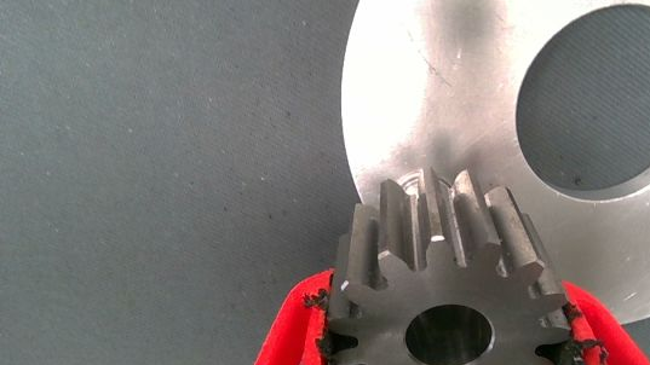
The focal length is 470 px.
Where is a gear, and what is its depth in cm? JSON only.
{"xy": [448, 300], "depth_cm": 7.7}
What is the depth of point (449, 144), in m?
0.122
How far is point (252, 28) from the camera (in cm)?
11.6
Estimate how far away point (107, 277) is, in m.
0.137
